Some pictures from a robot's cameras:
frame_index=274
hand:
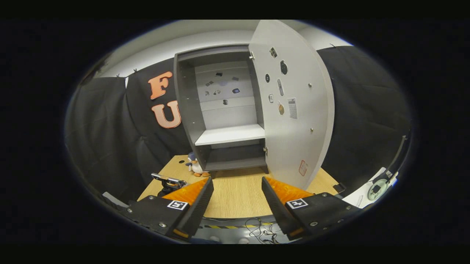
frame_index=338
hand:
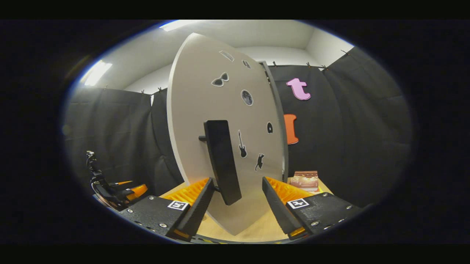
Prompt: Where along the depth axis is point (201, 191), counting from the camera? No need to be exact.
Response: Roughly 11 centimeters from the viewpoint.

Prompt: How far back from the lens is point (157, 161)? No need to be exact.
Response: About 96 centimeters from the camera.

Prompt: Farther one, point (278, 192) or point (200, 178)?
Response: It would be point (200, 178).

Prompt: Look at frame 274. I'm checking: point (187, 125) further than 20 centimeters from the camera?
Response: Yes

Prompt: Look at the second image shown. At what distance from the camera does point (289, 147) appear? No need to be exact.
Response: It's roughly 75 centimeters from the lens.

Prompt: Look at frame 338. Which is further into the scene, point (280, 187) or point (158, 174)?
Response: It would be point (158, 174).

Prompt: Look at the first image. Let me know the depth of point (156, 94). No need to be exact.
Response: Roughly 74 centimeters.

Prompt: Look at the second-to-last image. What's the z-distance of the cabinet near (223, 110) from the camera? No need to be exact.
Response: That's 79 centimeters.

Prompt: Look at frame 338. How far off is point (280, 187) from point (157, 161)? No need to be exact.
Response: That's roughly 126 centimeters.

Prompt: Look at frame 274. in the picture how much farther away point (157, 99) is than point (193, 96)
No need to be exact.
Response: Just about 17 centimeters.

